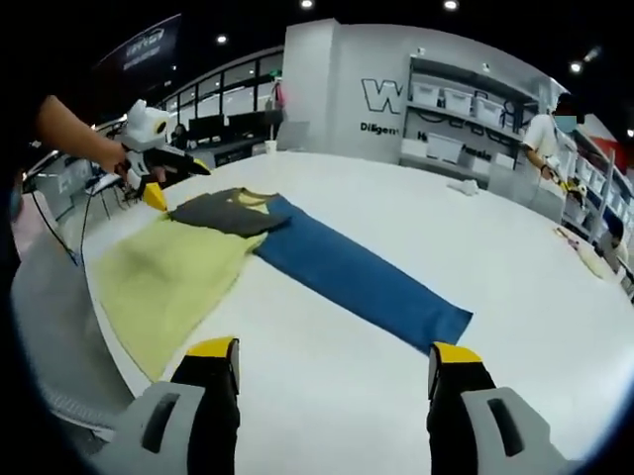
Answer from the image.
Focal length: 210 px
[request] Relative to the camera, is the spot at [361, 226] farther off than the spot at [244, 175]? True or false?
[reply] false
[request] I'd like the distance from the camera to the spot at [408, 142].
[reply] 176.9 centimeters
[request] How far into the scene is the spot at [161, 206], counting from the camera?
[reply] 20.0 centimeters
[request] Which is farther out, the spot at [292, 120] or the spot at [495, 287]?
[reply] the spot at [292, 120]
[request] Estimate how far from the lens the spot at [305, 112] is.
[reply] 225.4 centimeters
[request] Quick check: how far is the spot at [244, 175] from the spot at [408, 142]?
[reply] 172.0 centimeters
